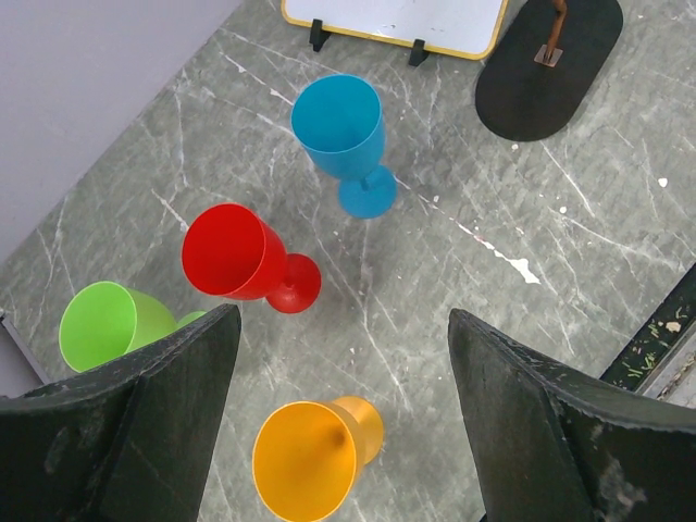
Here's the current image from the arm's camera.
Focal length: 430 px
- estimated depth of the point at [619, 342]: 43 cm.
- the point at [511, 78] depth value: 51 cm.
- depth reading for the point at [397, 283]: 50 cm.
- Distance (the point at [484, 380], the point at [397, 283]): 38 cm.
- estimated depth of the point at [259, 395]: 50 cm.
